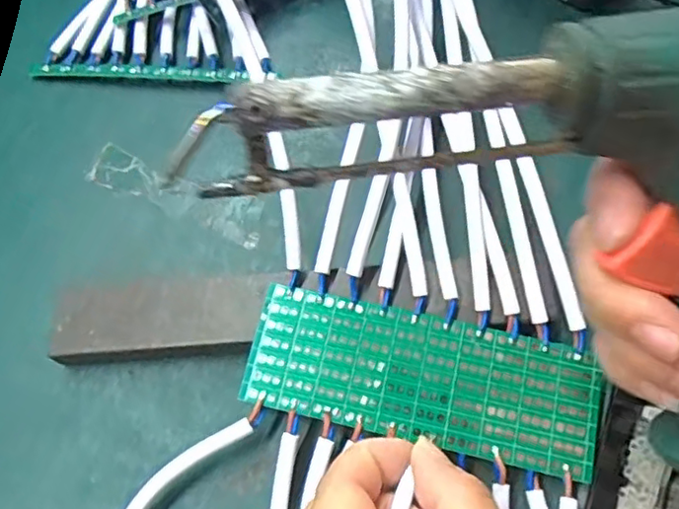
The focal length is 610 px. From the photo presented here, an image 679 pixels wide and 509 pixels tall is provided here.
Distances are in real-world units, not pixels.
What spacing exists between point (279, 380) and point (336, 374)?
2.2 centimetres

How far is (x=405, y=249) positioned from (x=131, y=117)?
0.528ft

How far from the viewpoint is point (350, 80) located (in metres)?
0.15

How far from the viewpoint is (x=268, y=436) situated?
9.71 inches

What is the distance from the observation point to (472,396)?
230 millimetres

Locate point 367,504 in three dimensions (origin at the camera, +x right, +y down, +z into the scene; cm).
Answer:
(0.9, 7.6, 18.6)

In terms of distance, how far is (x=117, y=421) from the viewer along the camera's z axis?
25.0 cm

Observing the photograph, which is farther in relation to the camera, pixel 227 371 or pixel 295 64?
pixel 295 64

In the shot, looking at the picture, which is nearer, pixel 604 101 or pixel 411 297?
pixel 604 101

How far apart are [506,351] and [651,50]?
125 mm

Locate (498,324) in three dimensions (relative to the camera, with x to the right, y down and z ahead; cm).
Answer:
(6.2, 2.7, 23.9)

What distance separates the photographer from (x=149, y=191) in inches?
11.32

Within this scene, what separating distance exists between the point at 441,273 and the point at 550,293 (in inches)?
1.69

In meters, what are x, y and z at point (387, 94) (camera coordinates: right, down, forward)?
(0.012, -0.039, 0.150)

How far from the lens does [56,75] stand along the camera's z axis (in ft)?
1.03

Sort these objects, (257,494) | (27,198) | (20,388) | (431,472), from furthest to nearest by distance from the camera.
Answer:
1. (27,198)
2. (20,388)
3. (257,494)
4. (431,472)

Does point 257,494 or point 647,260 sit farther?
point 257,494

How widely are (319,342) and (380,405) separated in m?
0.03

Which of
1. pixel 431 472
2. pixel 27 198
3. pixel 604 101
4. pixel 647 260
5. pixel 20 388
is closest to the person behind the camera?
pixel 604 101

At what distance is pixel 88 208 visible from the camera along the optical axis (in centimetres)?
28.8

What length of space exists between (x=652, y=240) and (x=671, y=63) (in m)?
0.05

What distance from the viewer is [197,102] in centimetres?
31.0

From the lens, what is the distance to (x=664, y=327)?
0.563 feet
